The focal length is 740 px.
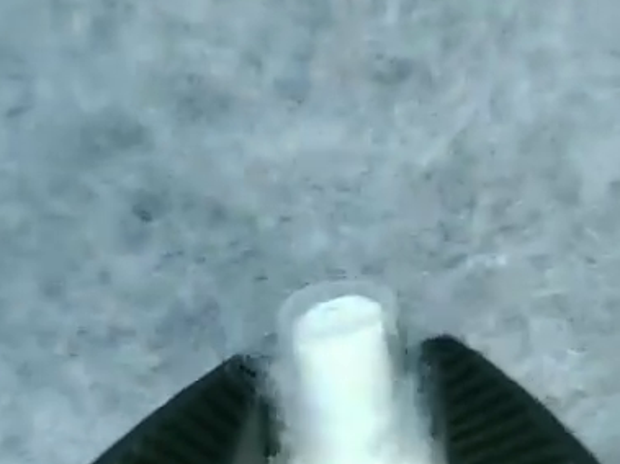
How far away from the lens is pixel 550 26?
0.327 feet

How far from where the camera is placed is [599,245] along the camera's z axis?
0.366ft

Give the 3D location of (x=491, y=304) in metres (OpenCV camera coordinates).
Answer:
(0.029, 0.012, 0.116)

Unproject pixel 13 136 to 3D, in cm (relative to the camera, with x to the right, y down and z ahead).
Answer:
(-4.3, -1.4, 10.8)

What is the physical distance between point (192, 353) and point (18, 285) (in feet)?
0.10

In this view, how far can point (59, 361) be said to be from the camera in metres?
0.12

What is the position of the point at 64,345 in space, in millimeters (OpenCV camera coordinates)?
(-40, 19, 122)

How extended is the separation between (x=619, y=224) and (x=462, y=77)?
33mm

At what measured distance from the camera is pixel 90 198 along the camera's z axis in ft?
0.37

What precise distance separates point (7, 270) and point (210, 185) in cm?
3.6

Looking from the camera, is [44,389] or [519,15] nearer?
[519,15]

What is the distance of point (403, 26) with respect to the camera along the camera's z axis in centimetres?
10.0

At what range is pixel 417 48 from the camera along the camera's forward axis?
0.332 feet

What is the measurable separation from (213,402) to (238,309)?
0.01m

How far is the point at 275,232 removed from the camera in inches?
4.44

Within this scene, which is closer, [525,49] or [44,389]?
[525,49]

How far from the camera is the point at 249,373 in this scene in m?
0.12

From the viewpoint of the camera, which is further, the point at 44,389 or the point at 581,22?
the point at 44,389

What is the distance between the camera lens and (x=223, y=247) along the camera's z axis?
0.374ft

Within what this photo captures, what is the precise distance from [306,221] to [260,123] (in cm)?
1.6

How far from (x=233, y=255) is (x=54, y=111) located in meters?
0.03
